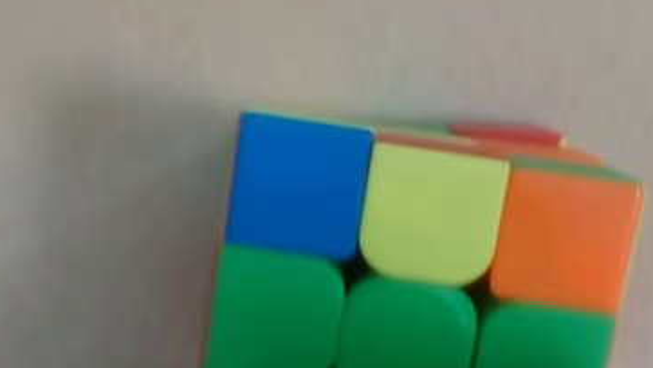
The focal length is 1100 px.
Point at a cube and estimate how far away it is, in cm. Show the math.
Location: (408, 341)
Edge pixels: (214, 286), (608, 354)
Apparent span = √((608 − 214)² + (354 − 286)²) = 400 px
Physical span ≈ 5.0 cm
Distance from the camera = focal length × physical span / apparent span = 1100 × 5.0 / 400 = 13.8 cm
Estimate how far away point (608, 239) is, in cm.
13.4
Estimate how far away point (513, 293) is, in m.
0.136
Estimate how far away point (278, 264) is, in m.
0.136
